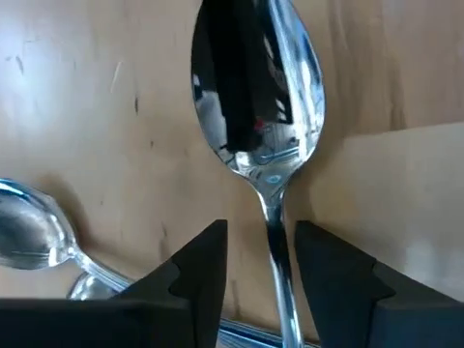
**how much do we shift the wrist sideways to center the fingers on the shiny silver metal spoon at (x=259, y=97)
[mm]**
Left: 4 millimeters

